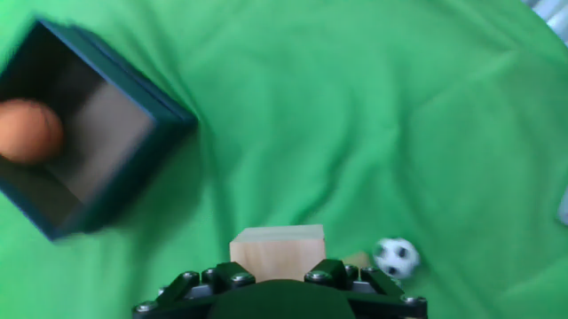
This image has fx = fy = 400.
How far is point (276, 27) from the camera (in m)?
0.381
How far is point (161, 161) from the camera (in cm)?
40.1
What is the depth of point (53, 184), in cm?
41.0
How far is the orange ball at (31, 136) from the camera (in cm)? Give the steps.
Real span ≈ 5.9 cm
Edges: (31, 101), (31, 163)
Apparent span = 163 − 101 = 62 px
Depth = focal length × real span ÷ apparent span = 400 × 5.9 ÷ 62 = 38.1 cm
